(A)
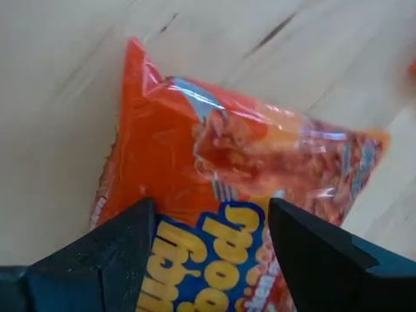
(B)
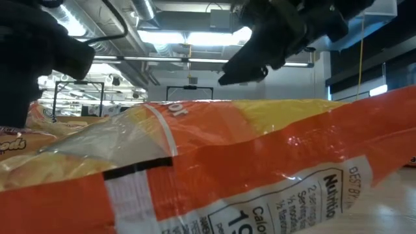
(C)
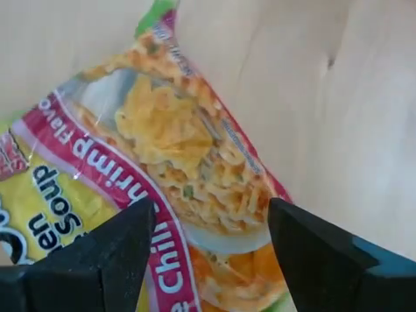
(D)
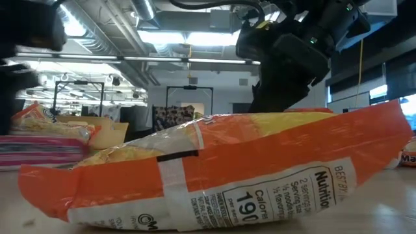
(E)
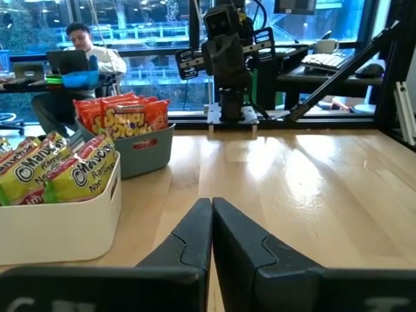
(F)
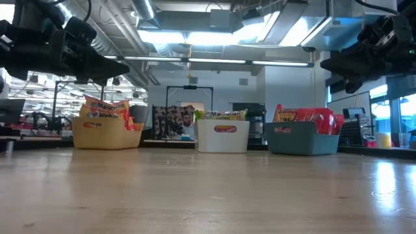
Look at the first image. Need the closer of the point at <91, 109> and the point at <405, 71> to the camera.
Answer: The point at <91, 109> is nearer the lens.
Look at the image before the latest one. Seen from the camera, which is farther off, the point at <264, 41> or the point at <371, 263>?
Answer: The point at <264, 41> lies farther out.
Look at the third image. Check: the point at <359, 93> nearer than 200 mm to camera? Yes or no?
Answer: yes
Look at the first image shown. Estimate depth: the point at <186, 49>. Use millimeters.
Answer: Looks like 126 mm.
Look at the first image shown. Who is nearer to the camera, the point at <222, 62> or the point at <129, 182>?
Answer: The point at <129, 182> is nearer.
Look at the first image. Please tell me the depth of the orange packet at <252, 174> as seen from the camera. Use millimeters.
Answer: Depth: 107 mm.
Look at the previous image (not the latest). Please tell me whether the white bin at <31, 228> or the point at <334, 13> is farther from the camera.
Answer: The point at <334, 13> sits farther back.
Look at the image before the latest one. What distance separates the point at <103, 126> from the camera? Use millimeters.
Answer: Maybe 468 mm.
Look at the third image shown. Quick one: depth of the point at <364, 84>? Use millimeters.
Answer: Maybe 162 mm.
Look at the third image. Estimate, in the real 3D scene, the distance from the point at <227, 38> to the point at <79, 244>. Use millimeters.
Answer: Close to 123 mm.
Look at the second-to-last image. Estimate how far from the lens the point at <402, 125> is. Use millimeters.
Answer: About 666 mm from the camera.
